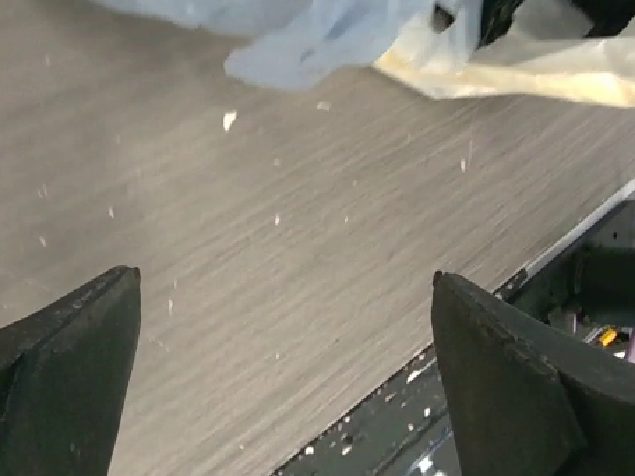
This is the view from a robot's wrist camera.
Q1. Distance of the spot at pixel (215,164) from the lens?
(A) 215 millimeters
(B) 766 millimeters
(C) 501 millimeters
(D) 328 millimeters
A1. (D)

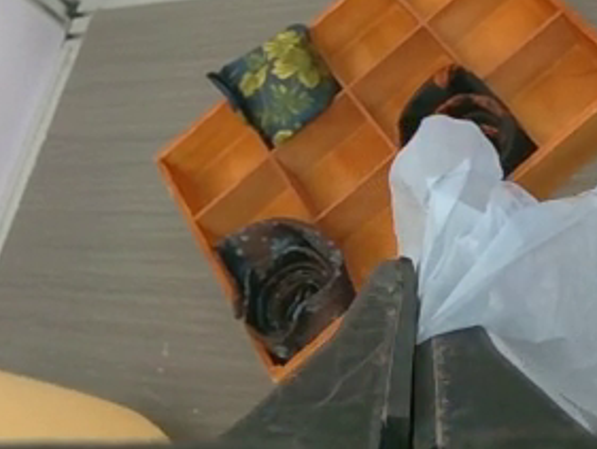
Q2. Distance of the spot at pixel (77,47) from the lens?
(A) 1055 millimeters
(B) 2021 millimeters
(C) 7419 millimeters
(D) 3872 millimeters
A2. (A)

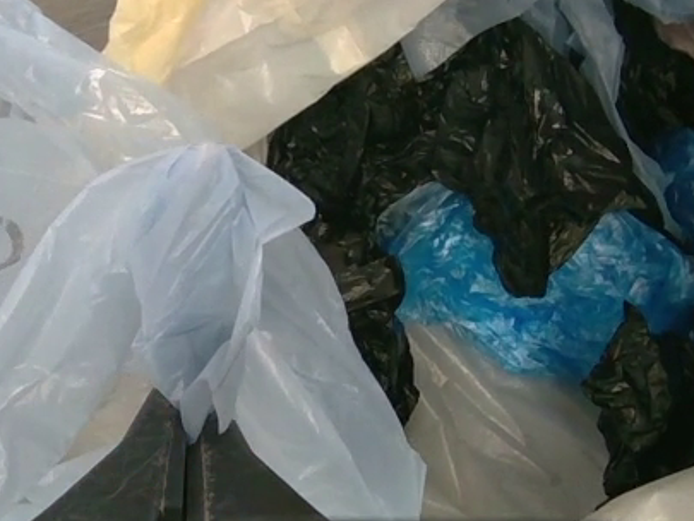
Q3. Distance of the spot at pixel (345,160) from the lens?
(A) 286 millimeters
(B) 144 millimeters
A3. (A)

